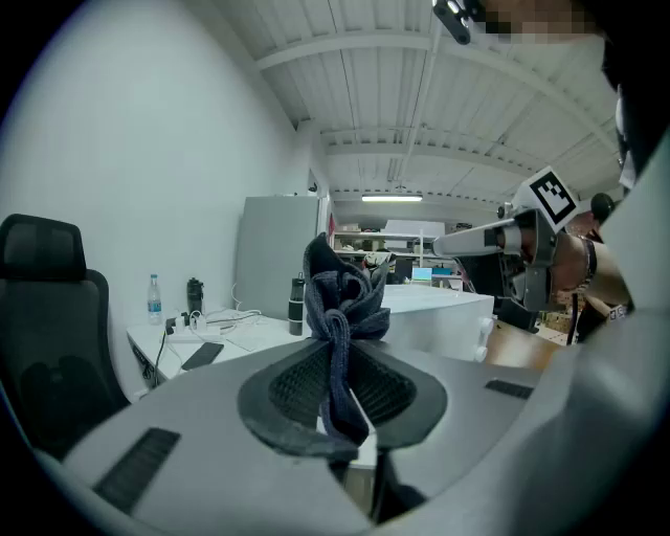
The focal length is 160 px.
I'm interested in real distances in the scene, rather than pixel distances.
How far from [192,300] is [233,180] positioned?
80.7cm

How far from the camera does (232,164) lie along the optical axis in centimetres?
86.3

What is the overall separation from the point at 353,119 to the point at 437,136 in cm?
116.8

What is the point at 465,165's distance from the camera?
2.013 m

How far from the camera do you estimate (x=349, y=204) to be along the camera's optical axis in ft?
12.984

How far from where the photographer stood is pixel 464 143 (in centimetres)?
156.5

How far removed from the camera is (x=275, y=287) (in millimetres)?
900

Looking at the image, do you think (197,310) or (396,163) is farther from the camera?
(396,163)

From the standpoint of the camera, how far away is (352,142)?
2030mm

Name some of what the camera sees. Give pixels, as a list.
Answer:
- microwave (446, 320)
- cloth (339, 298)

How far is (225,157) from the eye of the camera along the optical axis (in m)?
0.790

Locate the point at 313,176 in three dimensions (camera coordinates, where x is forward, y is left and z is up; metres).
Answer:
(1.737, 0.268, 1.037)

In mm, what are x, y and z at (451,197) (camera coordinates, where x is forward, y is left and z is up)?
(3133, -2753, 1581)

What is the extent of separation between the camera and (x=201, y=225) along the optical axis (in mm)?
723

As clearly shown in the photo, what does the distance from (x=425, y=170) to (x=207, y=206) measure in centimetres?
322.4

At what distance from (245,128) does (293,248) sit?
40.23 inches

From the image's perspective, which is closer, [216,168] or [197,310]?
[197,310]

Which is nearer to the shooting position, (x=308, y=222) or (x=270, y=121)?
(x=308, y=222)
